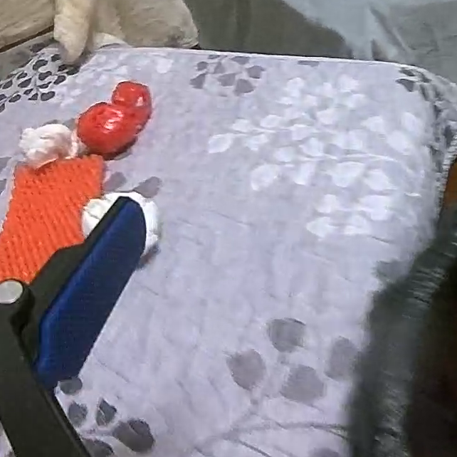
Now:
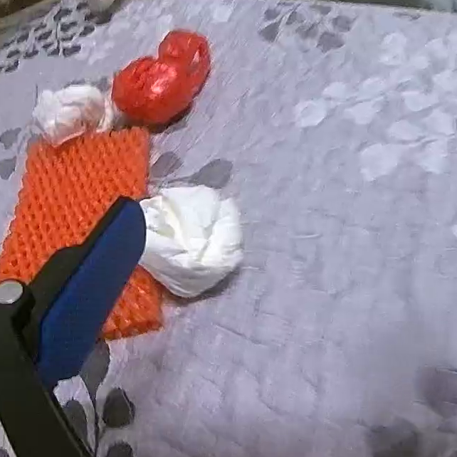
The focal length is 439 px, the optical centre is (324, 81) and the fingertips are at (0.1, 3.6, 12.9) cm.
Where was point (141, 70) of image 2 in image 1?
[97, 112]
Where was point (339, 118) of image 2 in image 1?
[240, 146]
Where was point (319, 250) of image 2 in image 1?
[213, 238]
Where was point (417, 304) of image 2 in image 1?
[274, 275]
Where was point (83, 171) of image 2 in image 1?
[56, 187]
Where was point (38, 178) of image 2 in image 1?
[23, 193]
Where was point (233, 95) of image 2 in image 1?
[167, 131]
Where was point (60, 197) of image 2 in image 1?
[40, 207]
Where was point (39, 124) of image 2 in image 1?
[24, 153]
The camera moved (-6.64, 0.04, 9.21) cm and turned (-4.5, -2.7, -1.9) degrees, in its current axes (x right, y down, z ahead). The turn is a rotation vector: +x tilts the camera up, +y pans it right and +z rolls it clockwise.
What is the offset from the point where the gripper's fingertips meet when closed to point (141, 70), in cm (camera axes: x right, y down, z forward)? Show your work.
Same point in image 1: (97, 112)
Lens distortion: too large to triangulate
Estimated depth ≈ 28.3 cm
Right of the camera ≈ -12.6 cm
Down from the camera ≈ -0.8 cm
Offset = (right, down, depth) − fingertips = (-12.6, -0.8, 28.3) − (0.1, 3.6, 12.9) = (-12.7, -4.4, 15.4) cm
If I closed now, would that point be between the fingertips? no
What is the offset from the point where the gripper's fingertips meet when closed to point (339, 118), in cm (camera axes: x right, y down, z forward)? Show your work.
Same point in image 1: (240, 146)
Lens distortion: small
Without the rotation = (240, 146) rotated by (4.5, 2.7, 1.9) degrees = (260, 108)
Parallax in x = 260 − 339 = -79 px
Pixels from centre = 260 − 324 = -64 px
Depth = (focal length × move right − pixels from centre × move ahead) ÷ parallax = (439 × (-6.64) − (-64) × 9.21) ÷ (-79) = (-2914.96 − (-589.44)) ÷ (-79) = -2325.52 ÷ (-79) = 29.4 cm
Right of the camera = (x − centre x) × depth ÷ focal length = (339 − 324) × 29.4 ÷ 439 = 1.0 cm
Down from the camera = (y − centre y) × depth ÷ focal length = (118 − 81) × 29.4 ÷ 439 = 2.5 cm
Offset = (right, down, depth) − fingertips = (1.0, 2.5, 29.4) − (0.1, 3.6, 12.9) = (0.9, -1.1, 16.5) cm
If I closed now, would that point be between the fingertips? no
